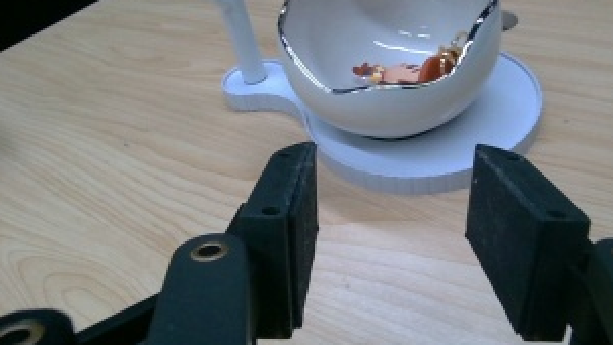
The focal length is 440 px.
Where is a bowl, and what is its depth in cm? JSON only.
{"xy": [390, 17], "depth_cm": 32.4}
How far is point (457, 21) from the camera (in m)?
0.296
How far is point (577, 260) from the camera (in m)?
0.075
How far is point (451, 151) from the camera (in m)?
0.274
